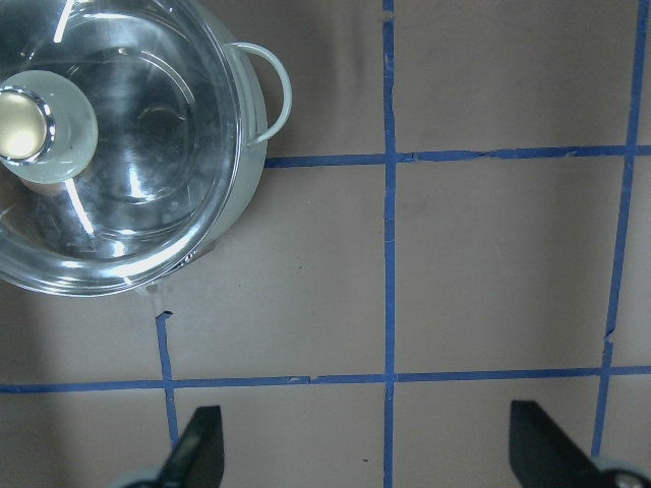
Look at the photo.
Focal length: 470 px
The separation between the fingertips and the lid seen at (x=120, y=116) measures 373 mm.
